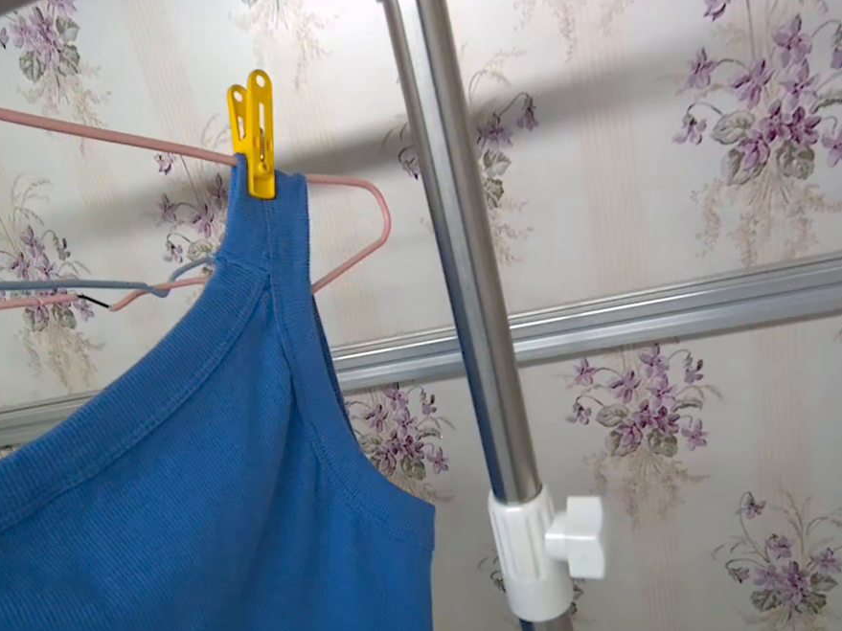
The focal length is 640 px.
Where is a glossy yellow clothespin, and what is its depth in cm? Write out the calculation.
Pixel: (247, 104)
Opposite edges: (249, 78), (254, 196)
Span in pixels = √((254 − 249)² + (196 − 78)²) = 118 px
Actual span ≈ 5.2 cm
Distance from the camera = focal length × actual span ÷ span in pixels = 640 × 5.2 ÷ 118 = 28.2 cm
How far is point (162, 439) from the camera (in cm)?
25.0
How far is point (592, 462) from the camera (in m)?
0.59
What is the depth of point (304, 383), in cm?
30.3
